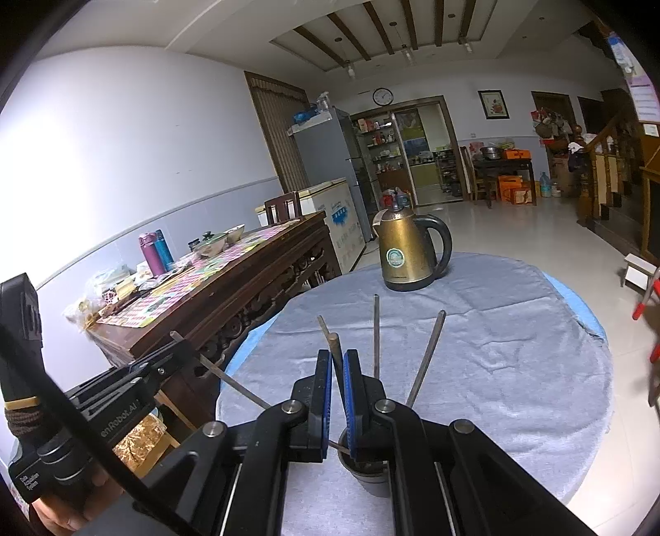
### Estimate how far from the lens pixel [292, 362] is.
53.7 centimetres, roughly.

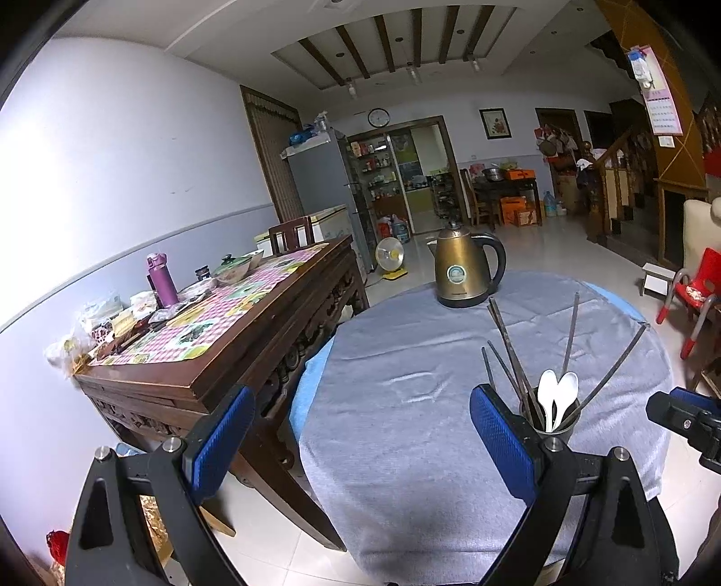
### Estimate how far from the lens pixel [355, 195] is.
304.8 centimetres, roughly.

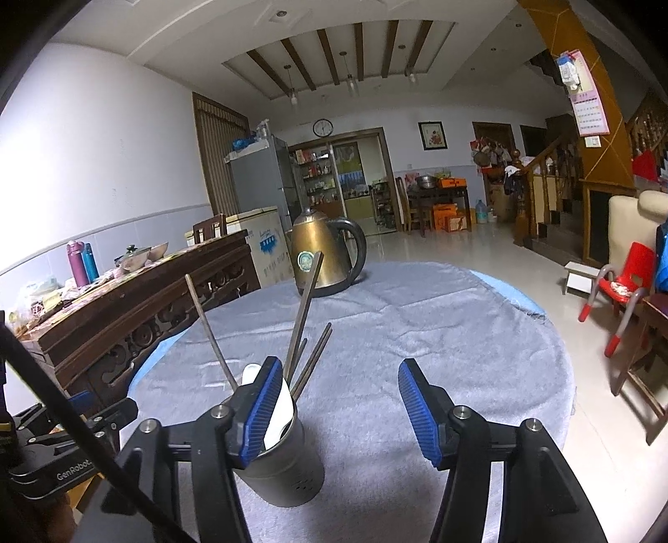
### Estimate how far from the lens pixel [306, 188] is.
455.1 centimetres, roughly.

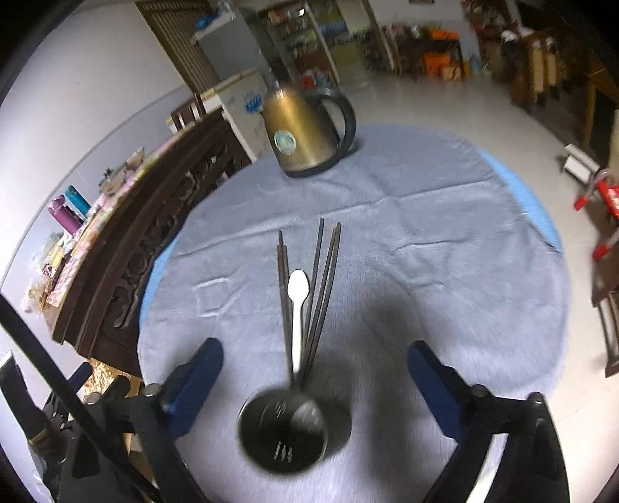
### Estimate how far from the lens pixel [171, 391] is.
7.1 centimetres, roughly.

